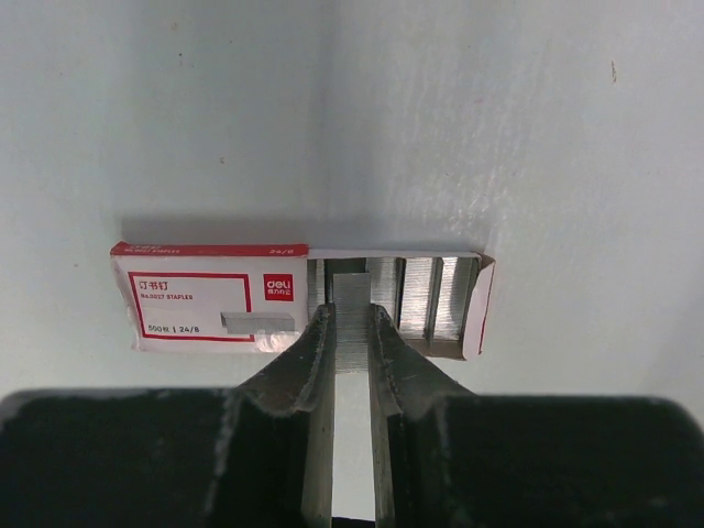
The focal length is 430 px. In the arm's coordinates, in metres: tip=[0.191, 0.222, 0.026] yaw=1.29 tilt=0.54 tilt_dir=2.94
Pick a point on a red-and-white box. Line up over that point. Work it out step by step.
Red-and-white box: pixel (194, 297)
Spot straight below the gripper: (354, 311)
Error right in the image ~ -0.055 m
Error up in the image ~ 0.006 m
Image right, in the arm's axes = (cos(yaw), sin(yaw)) = (cos(1.29), sin(1.29)) = (0.277, 0.961)
Image up, in the arm's axes = (-sin(yaw), cos(yaw)) = (-0.961, 0.277)
Move = error right * image right + error up * image up = -0.055 * (0.277, 0.961) + 0.006 * (-0.961, 0.277) = (-0.021, -0.051) m
Target = tip + move = (0.191, 0.222) + (-0.021, -0.051) = (0.170, 0.171) m
Distance to move = sqrt((-0.021)**2 + (-0.051)**2) = 0.055 m
Lined up to begin with (within 0.02 m)? 0.055 >= 0.02, so no
